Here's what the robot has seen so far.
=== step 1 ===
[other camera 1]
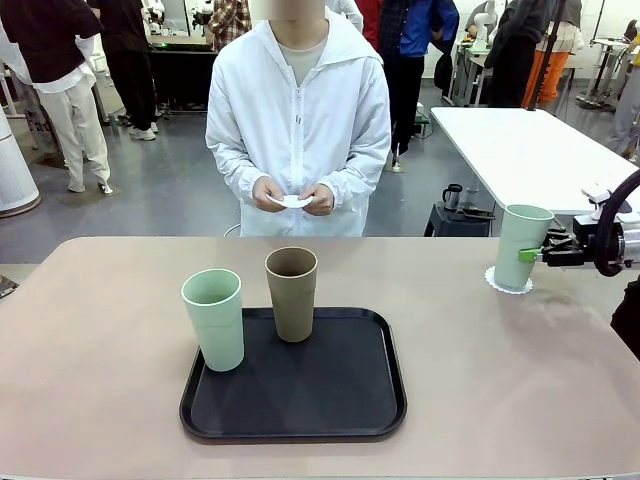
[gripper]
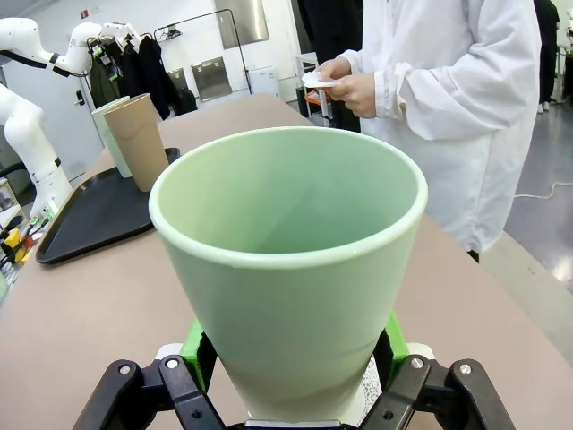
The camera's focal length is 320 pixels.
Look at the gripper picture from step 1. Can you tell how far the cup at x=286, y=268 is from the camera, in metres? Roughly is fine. 0.06 metres
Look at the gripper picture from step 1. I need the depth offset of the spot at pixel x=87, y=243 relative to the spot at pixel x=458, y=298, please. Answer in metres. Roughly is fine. 0.18 metres
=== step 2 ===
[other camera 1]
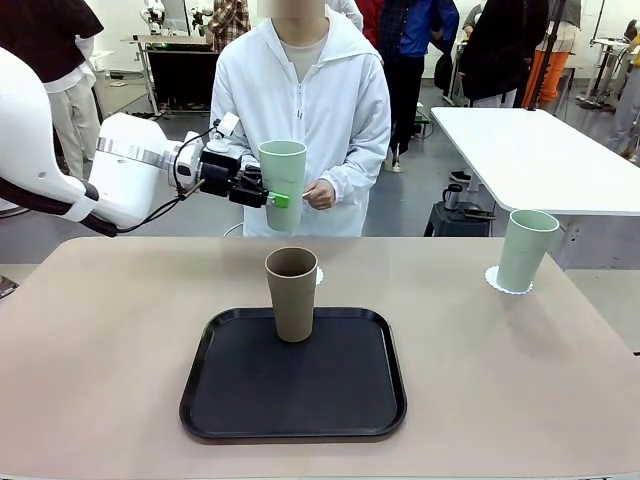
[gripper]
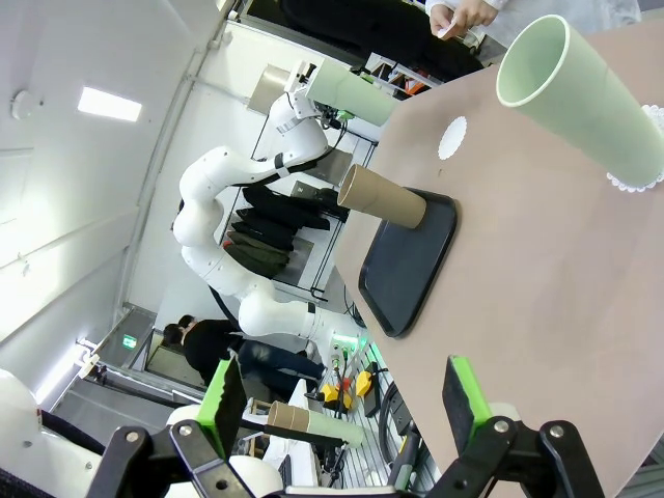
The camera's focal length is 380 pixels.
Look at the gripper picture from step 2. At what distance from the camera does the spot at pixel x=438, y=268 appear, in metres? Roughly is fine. 0.58 metres
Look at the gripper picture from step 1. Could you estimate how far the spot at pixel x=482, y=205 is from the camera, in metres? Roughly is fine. 0.55 metres
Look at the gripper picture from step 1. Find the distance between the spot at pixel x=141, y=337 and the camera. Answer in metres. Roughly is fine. 0.27 metres
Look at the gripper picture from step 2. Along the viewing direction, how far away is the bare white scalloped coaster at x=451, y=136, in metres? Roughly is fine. 0.70 metres
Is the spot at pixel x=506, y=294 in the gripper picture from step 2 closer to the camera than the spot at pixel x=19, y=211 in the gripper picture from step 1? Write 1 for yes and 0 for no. 1
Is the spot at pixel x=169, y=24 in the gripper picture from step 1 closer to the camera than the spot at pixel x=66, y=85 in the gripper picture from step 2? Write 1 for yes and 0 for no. 0
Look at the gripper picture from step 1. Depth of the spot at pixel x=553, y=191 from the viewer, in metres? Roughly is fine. 1.72 metres
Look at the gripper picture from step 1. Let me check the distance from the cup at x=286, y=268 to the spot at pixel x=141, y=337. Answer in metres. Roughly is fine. 0.27 metres
